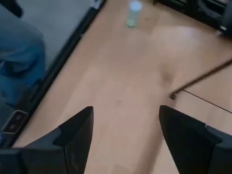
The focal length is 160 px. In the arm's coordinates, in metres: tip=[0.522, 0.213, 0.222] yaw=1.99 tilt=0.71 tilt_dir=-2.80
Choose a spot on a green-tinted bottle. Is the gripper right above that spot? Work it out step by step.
Green-tinted bottle: at (134, 11)
Where the gripper would land: (110, 132)
Offset right in the image ≈ 0.043 m
Offset up in the image ≈ 0.250 m
Image right, in the arm's axes = (cos(yaw), sin(yaw)) = (cos(1.99), sin(1.99)) = (-0.407, 0.913)
Image up, in the arm's axes = (-sin(yaw), cos(yaw)) = (-0.913, -0.407)
Move = offset right · image right + offset up · image up = 0.043 · (-0.407, 0.913) + 0.250 · (-0.913, -0.407) = (-0.246, -0.062) m
New position = tip + move = (0.522, 0.213) + (-0.246, -0.062) = (0.276, 0.151) m
Length of the move = √((-0.246)² + (-0.062)²) = 0.254 m
Lined up (within 0.02 m)? 0.254 ≥ 0.02, so no
